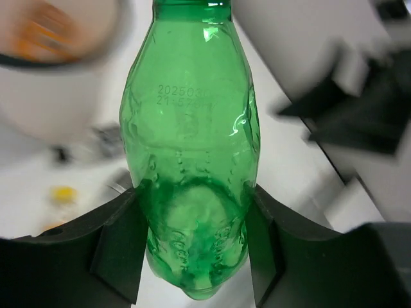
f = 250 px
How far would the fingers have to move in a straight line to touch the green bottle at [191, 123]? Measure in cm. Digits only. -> 6.4
